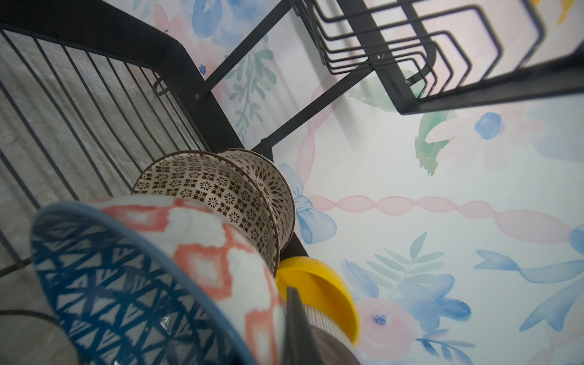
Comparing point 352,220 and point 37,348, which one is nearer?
point 37,348

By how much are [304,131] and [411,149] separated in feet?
0.483

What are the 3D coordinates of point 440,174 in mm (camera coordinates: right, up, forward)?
(224, 10, 276)

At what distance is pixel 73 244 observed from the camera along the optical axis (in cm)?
8.6

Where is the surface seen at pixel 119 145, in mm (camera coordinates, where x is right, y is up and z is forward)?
(-151, 34, 197)

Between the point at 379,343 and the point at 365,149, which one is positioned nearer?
the point at 365,149

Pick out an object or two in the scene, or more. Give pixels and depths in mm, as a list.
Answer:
- blue triangle-patterned bowl [126, 285]: 111 mm

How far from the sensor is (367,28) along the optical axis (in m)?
0.178

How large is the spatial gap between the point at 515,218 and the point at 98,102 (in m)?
0.512

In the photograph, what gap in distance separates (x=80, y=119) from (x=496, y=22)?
1.385ft

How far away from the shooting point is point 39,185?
0.138 m

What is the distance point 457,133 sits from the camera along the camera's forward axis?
0.844 ft

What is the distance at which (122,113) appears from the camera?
21.2 centimetres

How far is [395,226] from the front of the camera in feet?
1.024

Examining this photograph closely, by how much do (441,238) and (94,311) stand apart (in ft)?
1.289

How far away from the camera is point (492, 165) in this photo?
0.260m

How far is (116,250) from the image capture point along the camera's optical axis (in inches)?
4.00

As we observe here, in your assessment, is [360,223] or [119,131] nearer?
[119,131]
